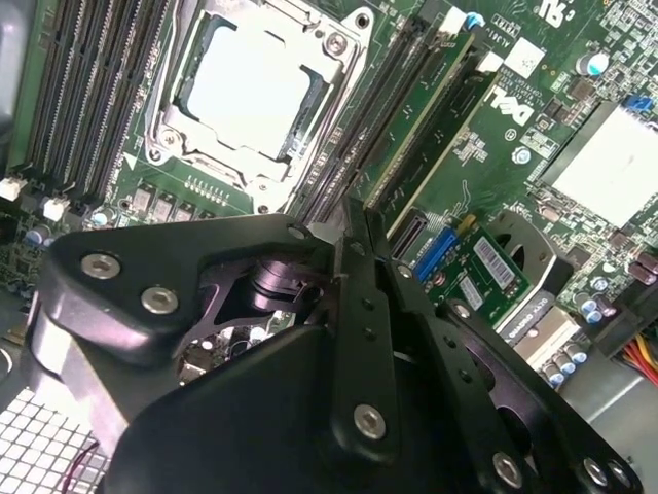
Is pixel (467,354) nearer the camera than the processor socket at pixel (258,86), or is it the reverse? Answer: pixel (467,354)
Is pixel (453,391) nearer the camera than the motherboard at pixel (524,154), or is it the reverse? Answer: pixel (453,391)
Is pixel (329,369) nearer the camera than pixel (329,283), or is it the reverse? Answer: pixel (329,369)
